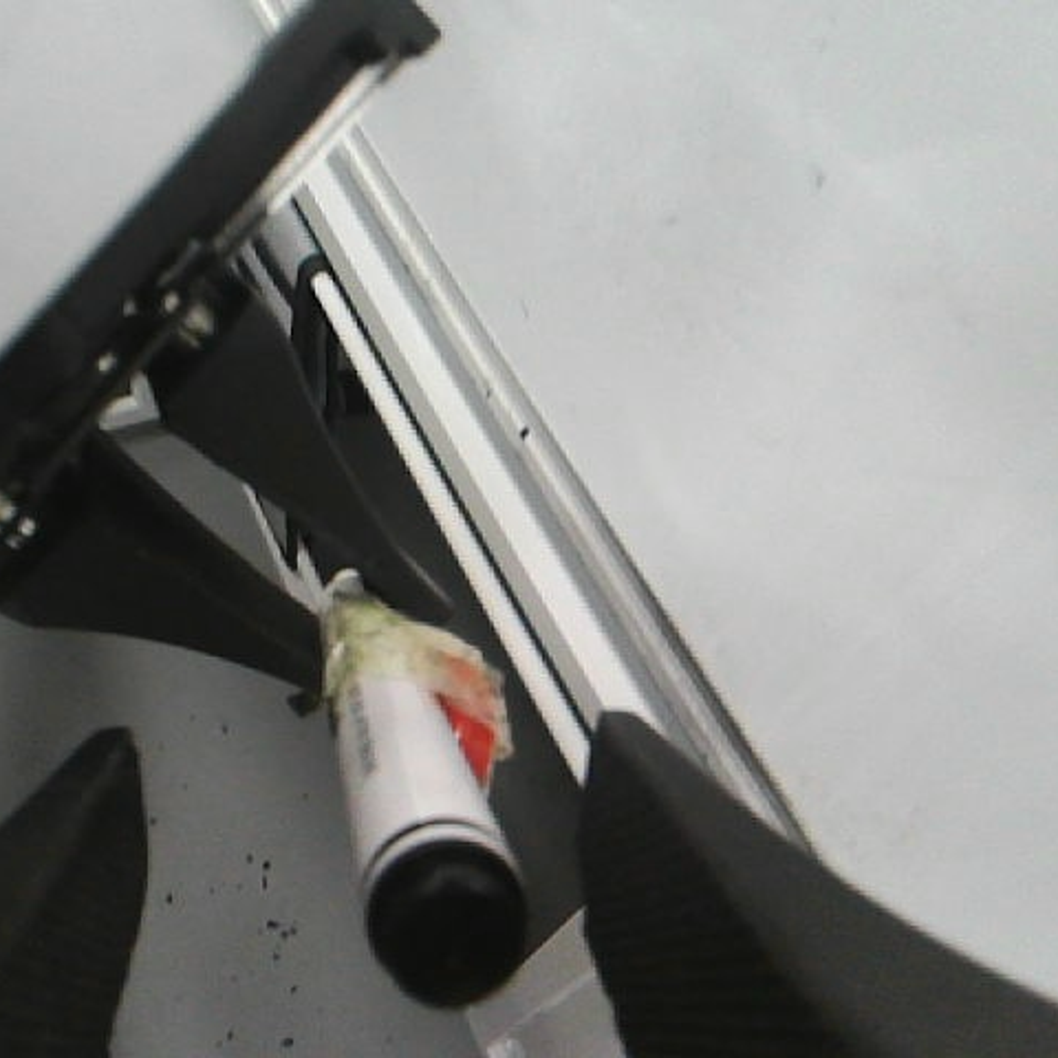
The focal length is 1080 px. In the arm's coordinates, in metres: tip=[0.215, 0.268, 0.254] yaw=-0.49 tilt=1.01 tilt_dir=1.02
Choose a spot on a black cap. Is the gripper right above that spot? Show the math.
Black cap: at (448, 902)
Going straight down, the gripper lands at: (378, 799)
Error right in the picture ≈ 0.005 m
Error up in the picture ≈ -0.016 m
Picture right, in the arm's axes = (cos(yaw), sin(yaw)) = (cos(-0.49), sin(-0.49)) = (0.882, -0.471)
Picture up, in the arm's axes = (-sin(yaw), cos(yaw)) = (0.471, 0.882)
Move = error right * picture right + error up * picture up = 0.005 * (0.882, -0.471) + (-0.016) * (0.471, 0.882) = (-0.003, -0.016) m
New position = tip + move = (0.215, 0.268) + (-0.003, -0.016) = (0.212, 0.252) m
Distance to move = sqrt((-0.003)^2 + (-0.016)^2) = 0.016 m
Lined up (within 0.02 m)? 0.016 < 0.02, so yes
